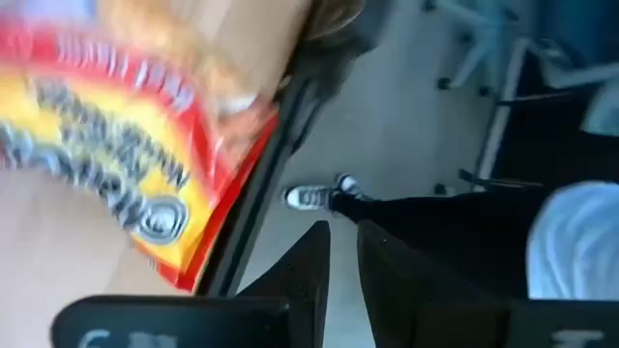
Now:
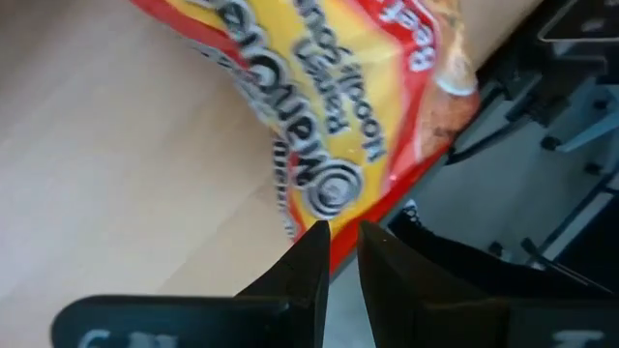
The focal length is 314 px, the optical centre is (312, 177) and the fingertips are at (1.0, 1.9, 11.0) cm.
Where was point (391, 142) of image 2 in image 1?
[192, 166]
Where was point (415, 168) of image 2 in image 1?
[237, 175]
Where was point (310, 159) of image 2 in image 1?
[130, 206]
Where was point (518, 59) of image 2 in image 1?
[310, 52]
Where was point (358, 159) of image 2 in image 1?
[171, 190]
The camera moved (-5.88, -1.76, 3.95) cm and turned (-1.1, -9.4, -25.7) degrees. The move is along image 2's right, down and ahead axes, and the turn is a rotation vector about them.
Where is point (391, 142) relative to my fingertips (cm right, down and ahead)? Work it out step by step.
In image 1: (192, 166)
Lens distortion: small
Without the rotation = (192, 166) rotated by (1.1, 9.4, 25.7) degrees = (263, 123)
Shift in x = 263 − 391 = -128 px
Pixels from centre = 263 − 312 = -49 px
Depth = (focal length × move right − pixels from centre × move ahead) ÷ shift = (314 × (-5.88) − (-49) × 3.95) ÷ (-128) = (-1846.32 − (-193.55)) ÷ (-128) = -1652.77 ÷ (-128) = 12.9 cm
Right of the camera = (x − centre x) × depth ÷ focal length = (391 − 312) × 12.9 ÷ 314 = 3.2 cm
Down from the camera = (y − centre y) × depth ÷ focal length = (142 − 177) × 12.9 ÷ 314 = -1.4 cm
Offset = (right, down, depth) − fingertips = (3.2, -1.4, 12.9) − (1.0, 1.9, 11.0) = (2.2, -3.3, 1.9) cm
Is that point where the fingertips would close? no
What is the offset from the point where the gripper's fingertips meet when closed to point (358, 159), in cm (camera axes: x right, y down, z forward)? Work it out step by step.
In image 1: (171, 190)
Lens distortion: small
Without the rotation = (171, 190) rotated by (1.1, 9.4, 25.7) degrees = (236, 136)
Shift in x = 236 − 358 = -122 px
Pixels from centre = 236 − 312 = -76 px
Depth = (focal length × move right − pixels from centre × move ahead) ÷ shift = (314 × (-5.88) − (-76) × 3.95) ÷ (-122) = (-1846.32 − (-300.2)) ÷ (-122) = -1546.12 ÷ (-122) = 12.7 cm
Right of the camera = (x − centre x) × depth ÷ focal length = (358 − 312) × 12.7 ÷ 314 = 1.9 cm
Down from the camera = (y − centre y) × depth ÷ focal length = (159 − 177) × 12.7 ÷ 314 = -0.7 cm
Offset = (right, down, depth) − fingertips = (1.9, -0.7, 12.7) − (1.0, 1.9, 11.0) = (0.9, -2.6, 1.7) cm
Is that point where the fingertips would close? no
